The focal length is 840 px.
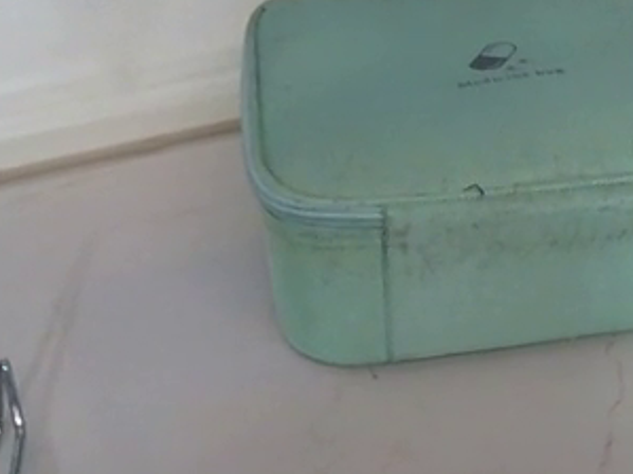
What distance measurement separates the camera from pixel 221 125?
1.920 feet

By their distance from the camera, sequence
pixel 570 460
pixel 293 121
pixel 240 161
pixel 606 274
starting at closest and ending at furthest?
pixel 570 460 < pixel 606 274 < pixel 293 121 < pixel 240 161

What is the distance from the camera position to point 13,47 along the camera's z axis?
0.52 m

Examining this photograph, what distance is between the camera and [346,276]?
34.6 cm

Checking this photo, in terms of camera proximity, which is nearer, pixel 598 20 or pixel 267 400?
pixel 267 400

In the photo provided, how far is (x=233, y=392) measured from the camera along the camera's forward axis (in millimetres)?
373

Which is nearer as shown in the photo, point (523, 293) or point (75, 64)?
point (523, 293)

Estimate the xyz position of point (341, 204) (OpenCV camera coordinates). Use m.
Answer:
(0.010, -0.013, 0.330)

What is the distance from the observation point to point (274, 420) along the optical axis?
35.8 centimetres

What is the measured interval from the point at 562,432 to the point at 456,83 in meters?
0.17

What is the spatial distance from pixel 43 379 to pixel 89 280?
0.07 metres

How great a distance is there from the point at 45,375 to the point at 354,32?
23.3 cm

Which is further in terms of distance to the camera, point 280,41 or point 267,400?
point 280,41

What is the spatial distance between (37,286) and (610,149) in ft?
0.97

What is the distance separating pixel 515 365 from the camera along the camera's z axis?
1.215 ft

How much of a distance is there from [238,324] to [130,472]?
0.305 feet

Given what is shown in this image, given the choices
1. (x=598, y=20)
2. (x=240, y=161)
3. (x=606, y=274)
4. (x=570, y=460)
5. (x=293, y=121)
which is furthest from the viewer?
(x=240, y=161)

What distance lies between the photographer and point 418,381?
368 millimetres

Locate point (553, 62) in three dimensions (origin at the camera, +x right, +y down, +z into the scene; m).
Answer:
(0.117, -0.086, 0.404)

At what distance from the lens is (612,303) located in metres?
0.36

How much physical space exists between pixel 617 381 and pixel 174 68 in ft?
1.14

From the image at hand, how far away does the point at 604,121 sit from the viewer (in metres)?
0.36

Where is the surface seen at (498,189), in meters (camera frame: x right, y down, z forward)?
(0.073, -0.019, 0.331)
